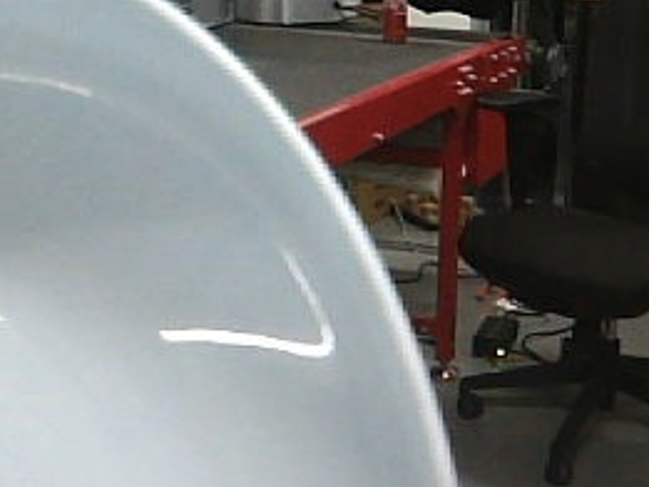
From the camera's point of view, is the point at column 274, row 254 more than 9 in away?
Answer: no
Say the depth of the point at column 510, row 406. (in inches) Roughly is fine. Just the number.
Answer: 107
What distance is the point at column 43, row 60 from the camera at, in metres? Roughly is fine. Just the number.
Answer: 0.18
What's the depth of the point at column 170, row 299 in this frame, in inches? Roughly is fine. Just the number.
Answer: 7
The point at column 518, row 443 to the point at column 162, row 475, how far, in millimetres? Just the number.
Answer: 2444
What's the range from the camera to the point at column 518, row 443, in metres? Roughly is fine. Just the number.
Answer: 2.55
